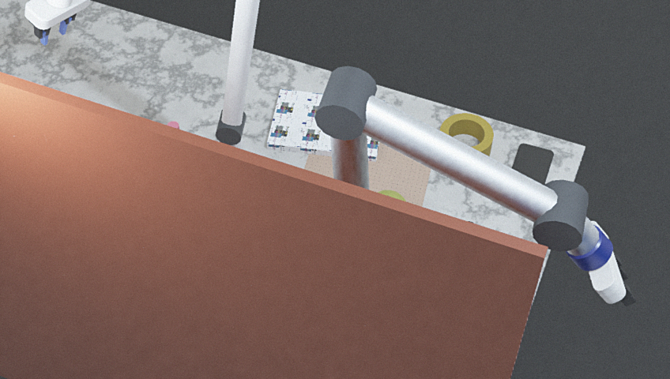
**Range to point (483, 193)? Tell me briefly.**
It's about 1.59m away.

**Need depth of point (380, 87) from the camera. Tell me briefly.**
Approximately 2.37m.

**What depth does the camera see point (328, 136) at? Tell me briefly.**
It's 2.26m away.

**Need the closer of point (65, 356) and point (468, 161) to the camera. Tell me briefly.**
Point (468, 161) is nearer the lens.

